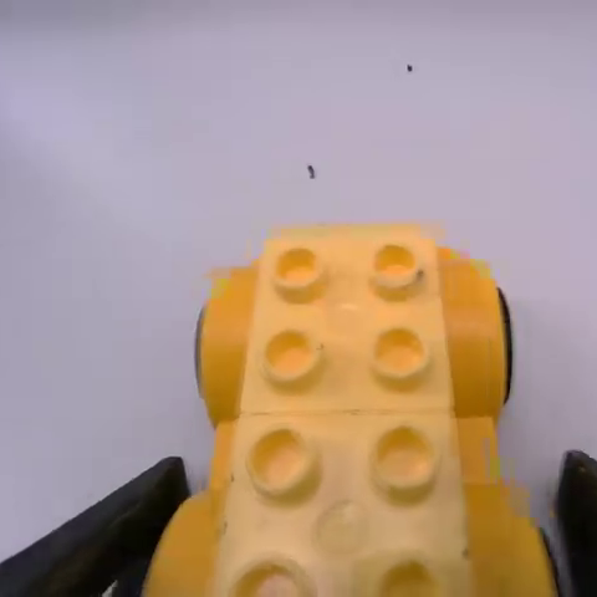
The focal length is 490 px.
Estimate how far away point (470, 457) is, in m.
0.078
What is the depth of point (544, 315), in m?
0.124
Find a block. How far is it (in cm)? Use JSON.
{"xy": [343, 506], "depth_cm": 6.1}
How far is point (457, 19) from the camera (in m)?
0.210
